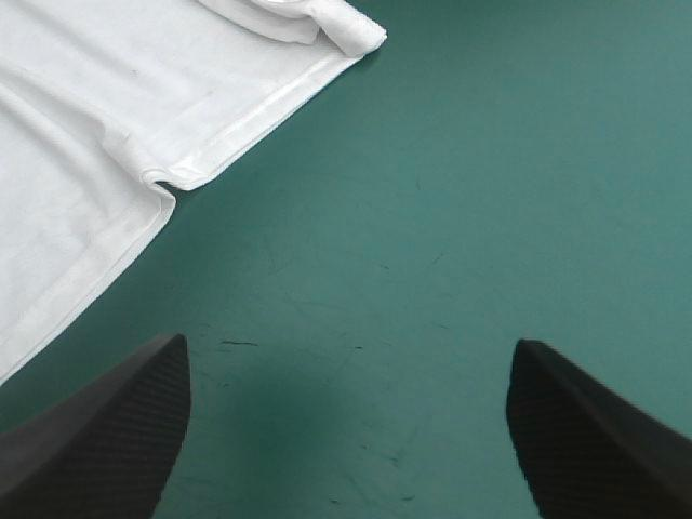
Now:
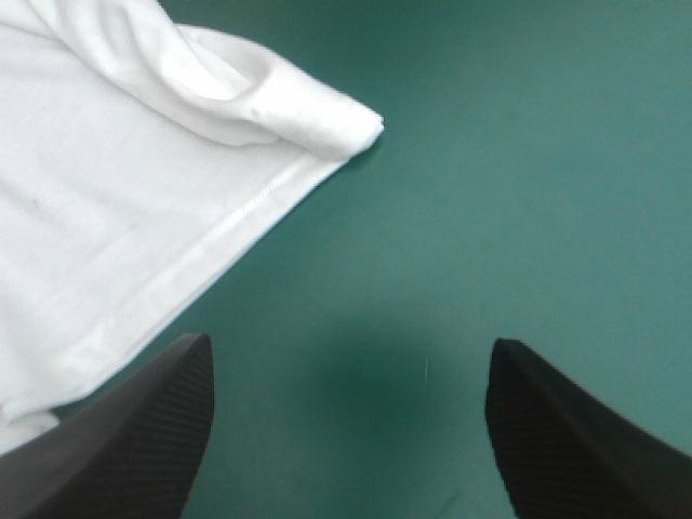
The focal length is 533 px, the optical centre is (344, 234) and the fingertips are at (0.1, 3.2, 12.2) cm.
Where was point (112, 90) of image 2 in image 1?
[190, 2]
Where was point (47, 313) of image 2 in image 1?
[149, 145]
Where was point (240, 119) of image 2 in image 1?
[301, 15]
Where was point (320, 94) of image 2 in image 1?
[349, 8]
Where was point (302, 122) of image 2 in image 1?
[340, 21]
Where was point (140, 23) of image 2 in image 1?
out of view
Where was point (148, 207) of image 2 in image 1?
[220, 80]
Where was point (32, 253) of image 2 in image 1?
[134, 106]
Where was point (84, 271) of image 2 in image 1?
[176, 120]
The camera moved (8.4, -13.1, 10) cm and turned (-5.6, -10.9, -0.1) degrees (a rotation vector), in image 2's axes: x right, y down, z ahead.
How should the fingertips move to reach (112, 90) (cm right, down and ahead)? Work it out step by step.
Same point in image 1: (190, 2)
Lens distortion: small
With the camera's turn undone = (190, 2) rotated by (5.6, 10.9, 0.1) degrees = (291, -53)
Shift in x = 291 - 112 = 179 px
Pixels from centre = 291 - 344 = -53 px
Depth = (focal length · move right - pixels from centre · move ahead) / shift = (533 · 8.4 - (-53) · 10) / 179 = (4477.2 - (-530)) / 179 = 5007.2 / 179 = 28.0 cm
Right of the camera ≈ -12.0 cm
Down from the camera ≈ -7.5 cm
From the fingertips = (right, down, depth) - fingertips = (-12.0, -7.5, 28.0) - (0.1, 3.2, 12.2) = (-12.1, -10.7, 15.8) cm
If I closed now, would that point be between the fingertips? no
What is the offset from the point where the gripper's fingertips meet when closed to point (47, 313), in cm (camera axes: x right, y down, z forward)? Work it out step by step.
Same point in image 1: (149, 145)
Lens distortion: small
With the camera's turn undone = (149, 145) rotated by (5.6, 10.9, 0.1) degrees = (255, 96)
Shift in y = 96 - 313 = -217 px
Pixels from centre = 96 - 234 = -138 px
Depth = (focal length · move down - pixels from centre · move ahead) / shift = (533 · (-13.1) - (-138) · 10) / (-217) = (-6982.3 - (-1380)) / (-217) = -5602.3 / (-217) = 25.8 cm
Right of the camera ≈ -14.2 cm
Down from the camera ≈ 3.8 cm
From the fingertips = (right, down, depth) - fingertips = (-14.2, 3.8, 25.8) - (0.1, 3.2, 12.2) = (-14.3, 0.6, 13.6) cm
If I closed now, would that point be between the fingertips? no
